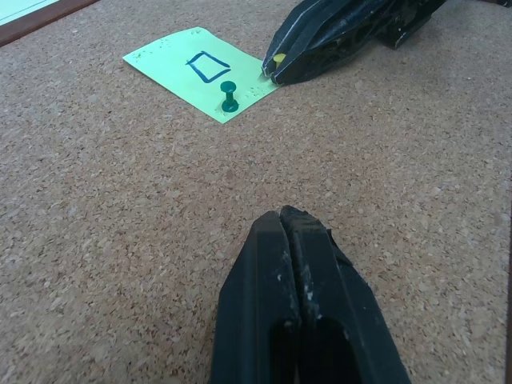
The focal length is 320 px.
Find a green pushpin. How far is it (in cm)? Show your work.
Pixel: (230, 106)
Opposite edges: (228, 81), (230, 112)
Apparent size = √((230 − 228)² + (112 − 81)²) = 31 px
Physical size ≈ 1.4 cm
Depth = focal length × physical size / apparent size = 320 × 1.4 / 31 = 14.5 cm
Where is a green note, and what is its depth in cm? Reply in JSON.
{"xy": [189, 62], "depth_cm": 16.8}
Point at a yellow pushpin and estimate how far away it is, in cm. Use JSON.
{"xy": [278, 59], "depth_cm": 15.1}
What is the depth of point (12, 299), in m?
0.09
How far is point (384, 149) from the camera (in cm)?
13.0
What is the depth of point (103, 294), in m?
0.09
